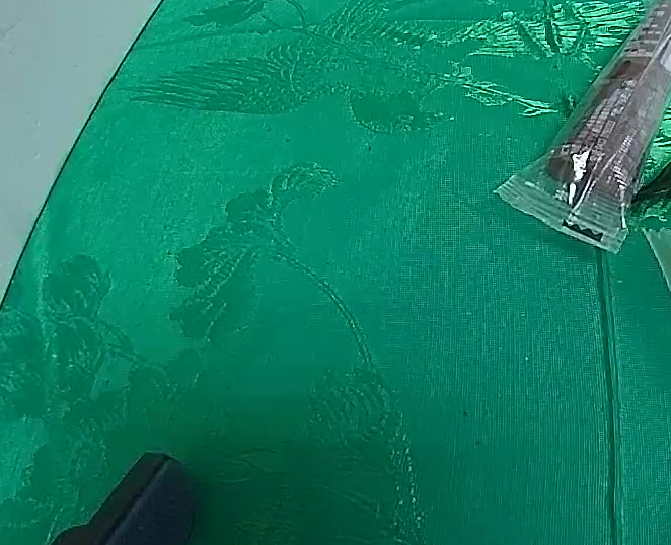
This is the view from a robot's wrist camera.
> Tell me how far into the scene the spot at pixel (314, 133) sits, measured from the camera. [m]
0.170 metres
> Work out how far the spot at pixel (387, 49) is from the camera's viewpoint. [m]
0.191 metres
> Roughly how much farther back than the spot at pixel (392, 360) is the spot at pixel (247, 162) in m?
0.043 metres
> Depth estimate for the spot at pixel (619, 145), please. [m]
0.133 metres
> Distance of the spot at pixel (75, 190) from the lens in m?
0.172 metres
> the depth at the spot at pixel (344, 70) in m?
0.186 metres
